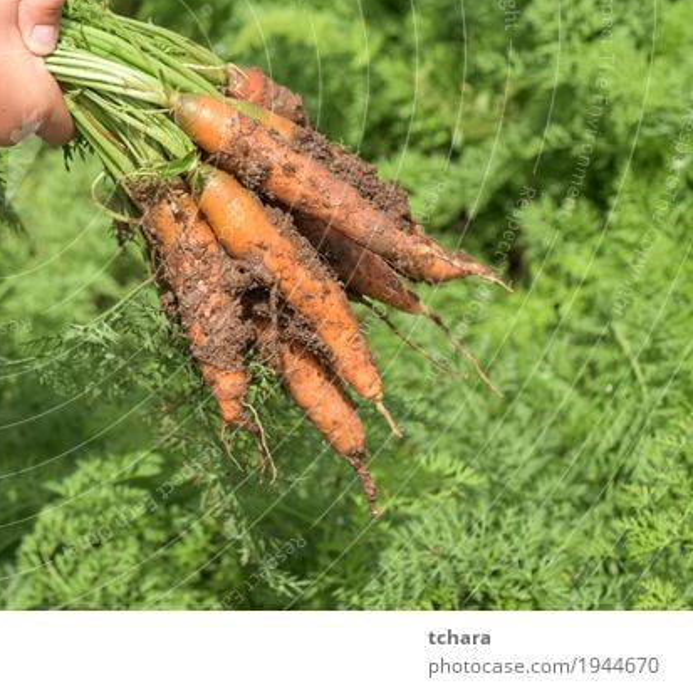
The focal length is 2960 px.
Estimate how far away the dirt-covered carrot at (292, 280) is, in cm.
136.3
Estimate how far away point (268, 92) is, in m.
1.384
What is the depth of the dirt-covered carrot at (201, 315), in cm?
135.2
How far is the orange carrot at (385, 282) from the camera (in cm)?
139.0
